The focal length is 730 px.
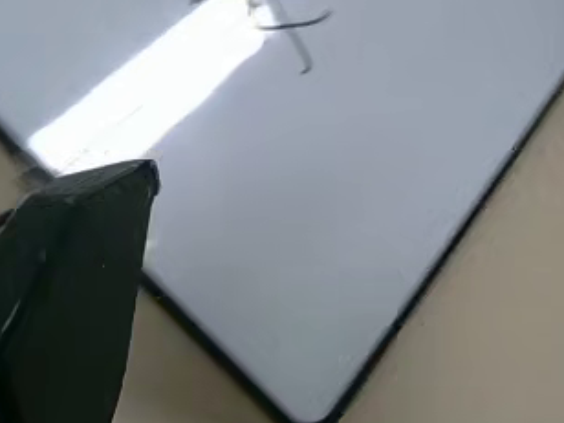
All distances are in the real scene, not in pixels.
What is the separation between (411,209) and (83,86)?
128 millimetres

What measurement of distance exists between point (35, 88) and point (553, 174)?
21.4cm

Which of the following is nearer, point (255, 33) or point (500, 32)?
point (255, 33)

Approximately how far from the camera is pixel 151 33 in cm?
25.3

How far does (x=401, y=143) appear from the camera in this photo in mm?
283

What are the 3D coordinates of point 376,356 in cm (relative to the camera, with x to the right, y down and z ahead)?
(3.3, 5.0, 25.5)

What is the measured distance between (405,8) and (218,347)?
0.538 feet

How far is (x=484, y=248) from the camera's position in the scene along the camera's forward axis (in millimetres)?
288

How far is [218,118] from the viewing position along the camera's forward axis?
0.837ft

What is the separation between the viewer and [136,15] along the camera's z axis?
0.827 ft

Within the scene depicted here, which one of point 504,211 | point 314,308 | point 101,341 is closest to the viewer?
point 101,341

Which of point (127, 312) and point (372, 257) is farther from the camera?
point (372, 257)

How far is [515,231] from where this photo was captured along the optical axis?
0.958ft

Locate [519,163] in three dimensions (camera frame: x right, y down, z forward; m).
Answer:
(0.106, -0.021, 0.316)

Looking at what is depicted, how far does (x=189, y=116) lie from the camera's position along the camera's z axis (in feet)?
0.823

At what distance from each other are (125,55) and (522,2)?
0.649 feet

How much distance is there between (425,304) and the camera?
0.275m

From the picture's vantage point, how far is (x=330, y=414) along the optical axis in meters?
0.244

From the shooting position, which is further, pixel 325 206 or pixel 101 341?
pixel 325 206

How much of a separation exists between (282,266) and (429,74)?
0.109m

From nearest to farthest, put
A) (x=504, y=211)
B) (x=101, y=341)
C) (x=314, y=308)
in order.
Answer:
(x=101, y=341) → (x=314, y=308) → (x=504, y=211)

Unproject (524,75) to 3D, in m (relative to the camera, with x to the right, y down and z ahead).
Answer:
(0.112, -0.062, 0.321)
